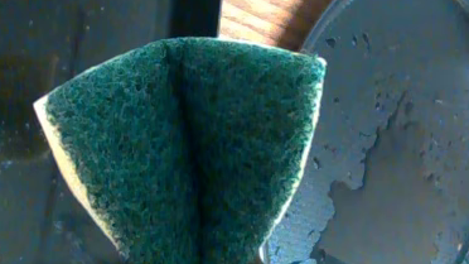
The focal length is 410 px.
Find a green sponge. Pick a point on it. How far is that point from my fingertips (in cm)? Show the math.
Where the fingertips would meet: at (189, 240), depth ≈ 9.5 cm
Green sponge: at (184, 164), depth ≈ 8.3 cm
Forward = object depth - fingertip depth = 8.3 - 9.5 = -1.2 cm
Right of the fingertips ≈ -0.1 cm
Down from the fingertips ≈ -2.0 cm
Straight-line distance = √(forward² + right² + down²) = √((-1.2)² + (-0.1)² + (-2.0)²) = 2.3 cm
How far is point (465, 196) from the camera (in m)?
0.42
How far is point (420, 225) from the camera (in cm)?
38.3
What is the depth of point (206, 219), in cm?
7.9
